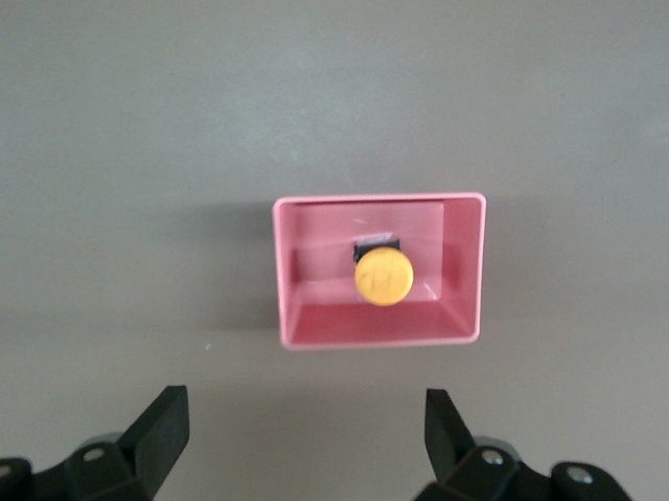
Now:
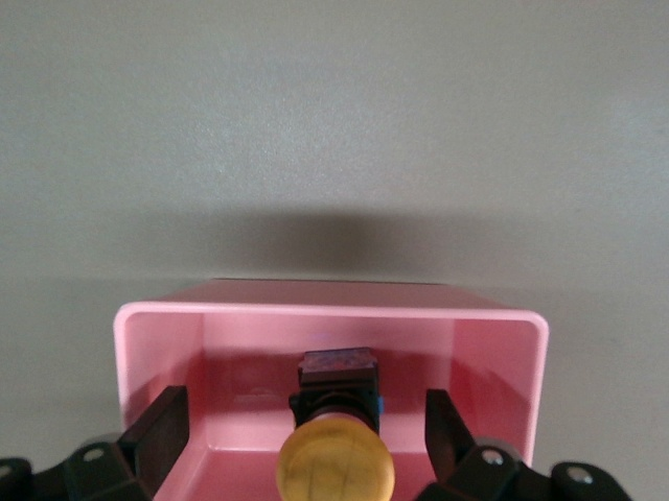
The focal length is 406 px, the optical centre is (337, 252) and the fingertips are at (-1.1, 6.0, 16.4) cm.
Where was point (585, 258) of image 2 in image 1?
[521, 175]
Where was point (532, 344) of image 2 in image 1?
[477, 212]
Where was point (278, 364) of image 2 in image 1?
[339, 249]
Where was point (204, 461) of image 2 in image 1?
[301, 309]
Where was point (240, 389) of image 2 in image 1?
[319, 266]
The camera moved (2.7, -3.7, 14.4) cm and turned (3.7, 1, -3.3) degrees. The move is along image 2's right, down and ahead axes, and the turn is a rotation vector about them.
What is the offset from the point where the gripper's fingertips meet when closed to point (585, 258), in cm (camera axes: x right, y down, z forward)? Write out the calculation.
Same point in image 1: (521, 175)
Lens distortion: small
Corrected for the turn = (521, 175) rotated by (-3.7, -1, 3.3) degrees = (514, 213)
Parallax in x = 514 − 585 = -71 px
Pixels from centre = 514 − 337 = 177 px
Depth = (focal length × move right − pixels from centre × move ahead) ÷ parallax = (406 × 2.7 − 177 × 14.4) ÷ (-71) = (1096.2 − 2548.8) ÷ (-71) = -1452.6 ÷ (-71) = 20.5 cm
Right of the camera = (x − centre x) × depth ÷ focal length = (585 − 337) × 20.5 ÷ 406 = 12.5 cm
Down from the camera = (y − centre y) × depth ÷ focal length = (258 − 252) × 20.5 ÷ 406 = 0.3 cm
From the fingertips = (right, down, depth) − fingertips = (12.5, 0.3, 20.5) − (-1.1, 6.0, 16.4) = (13.6, -5.7, 4.1) cm
Between the fingers? no
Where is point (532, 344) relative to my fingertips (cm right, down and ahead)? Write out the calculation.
Same point in image 1: (477, 212)
Lens distortion: small
Corrected for the turn = (477, 212) rotated by (-3.7, -1, 3.3) degrees = (470, 246)
Parallax in y = 246 − 344 = -98 px
Pixels from centre = 246 − 252 = -6 px
Depth = (focal length × move down − pixels from centre × move ahead) ÷ parallax = (406 × (-3.7) − (-6) × 14.4) ÷ (-98) = (-1502.2 − (-86.4)) ÷ (-98) = -1415.8 ÷ (-98) = 14.4 cm
Right of the camera = (x − centre x) × depth ÷ focal length = (532 − 337) × 14.4 ÷ 406 = 6.9 cm
Down from the camera = (y − centre y) × depth ÷ focal length = (344 − 252) × 14.4 ÷ 406 = 3.3 cm
From the fingertips = (right, down, depth) − fingertips = (6.9, 3.3, 14.4) − (-1.1, 6.0, 16.4) = (8.0, -2.7, -2.0) cm
Between the fingers? no
